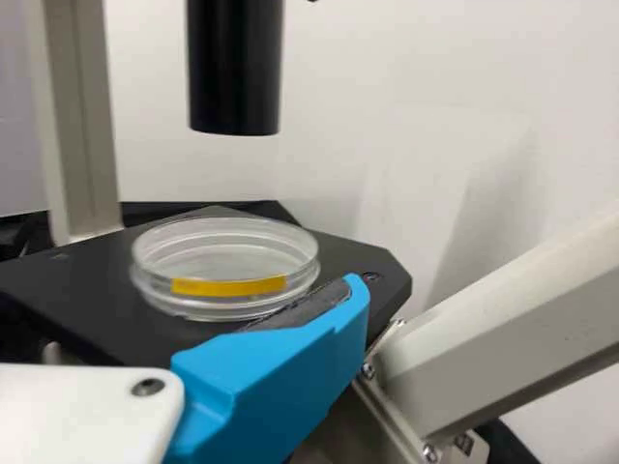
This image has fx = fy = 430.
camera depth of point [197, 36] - 20.0 centimeters
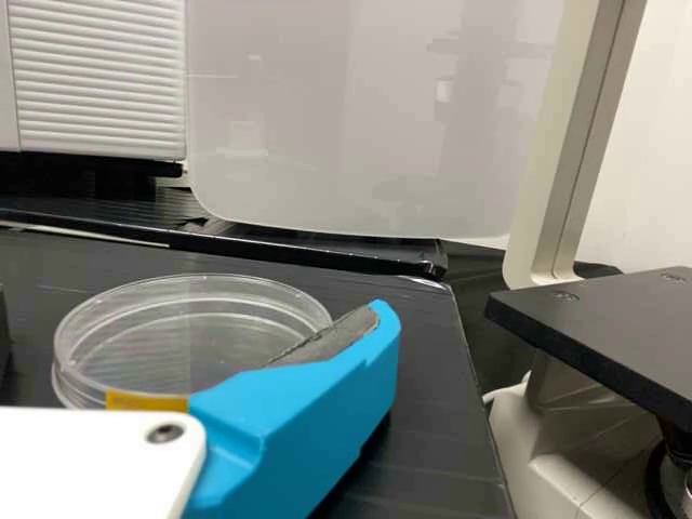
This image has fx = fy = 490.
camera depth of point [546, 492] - 24.8 centimeters
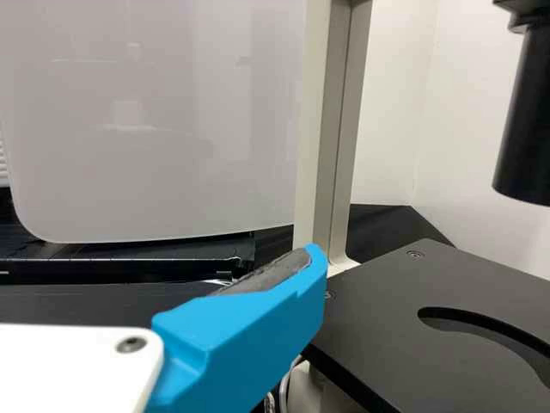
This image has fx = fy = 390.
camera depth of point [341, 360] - 18.9 centimeters
